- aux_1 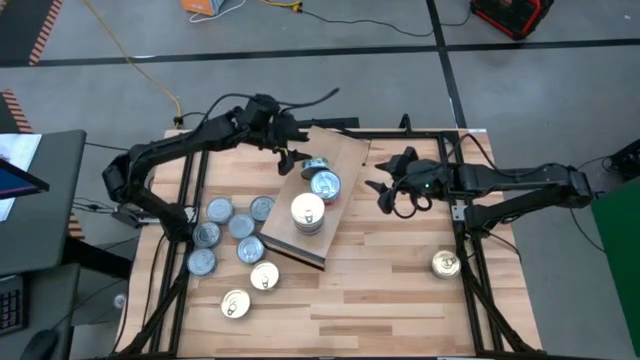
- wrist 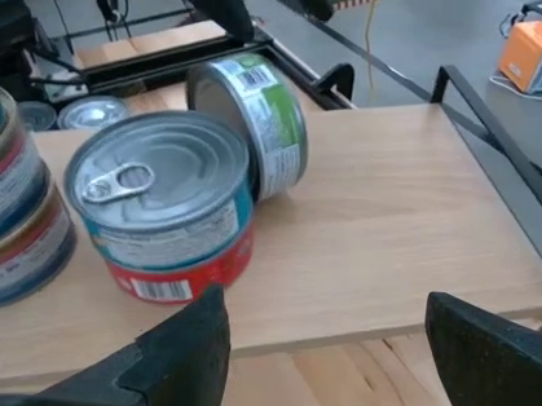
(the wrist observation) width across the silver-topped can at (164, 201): 3.0 in
